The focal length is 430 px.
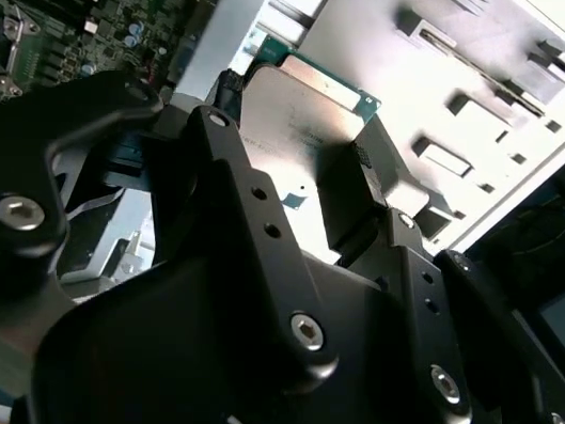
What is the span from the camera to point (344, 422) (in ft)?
0.222

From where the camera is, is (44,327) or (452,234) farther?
(452,234)

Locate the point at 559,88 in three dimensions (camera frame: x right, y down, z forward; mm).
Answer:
(236, -106, 370)

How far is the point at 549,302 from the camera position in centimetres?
136.6

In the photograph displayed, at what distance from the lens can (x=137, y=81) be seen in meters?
0.108

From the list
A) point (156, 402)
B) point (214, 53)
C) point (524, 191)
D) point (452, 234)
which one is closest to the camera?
point (156, 402)

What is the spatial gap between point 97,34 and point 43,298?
29.3 centimetres

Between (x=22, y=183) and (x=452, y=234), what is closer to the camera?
(x=22, y=183)

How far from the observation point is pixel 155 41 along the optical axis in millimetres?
307

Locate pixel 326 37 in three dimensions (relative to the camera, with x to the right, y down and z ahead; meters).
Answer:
(0.034, -0.136, 0.330)

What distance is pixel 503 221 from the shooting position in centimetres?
155.9

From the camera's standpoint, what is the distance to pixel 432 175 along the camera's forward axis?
0.416m

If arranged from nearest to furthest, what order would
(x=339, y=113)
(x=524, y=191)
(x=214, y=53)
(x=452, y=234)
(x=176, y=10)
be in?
(x=339, y=113) < (x=214, y=53) < (x=176, y=10) < (x=524, y=191) < (x=452, y=234)

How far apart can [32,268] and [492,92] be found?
39.3 centimetres

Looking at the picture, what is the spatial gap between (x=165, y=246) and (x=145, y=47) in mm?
256

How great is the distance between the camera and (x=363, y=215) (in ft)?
0.452

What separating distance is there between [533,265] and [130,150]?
6.333 ft

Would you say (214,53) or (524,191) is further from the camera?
(524,191)

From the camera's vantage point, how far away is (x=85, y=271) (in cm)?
26.0

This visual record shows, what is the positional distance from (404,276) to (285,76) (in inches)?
2.96

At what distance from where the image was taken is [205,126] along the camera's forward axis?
4.15 inches

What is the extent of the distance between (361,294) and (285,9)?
28.3 cm

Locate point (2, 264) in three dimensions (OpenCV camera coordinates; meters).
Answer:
(-0.040, 0.008, 0.058)
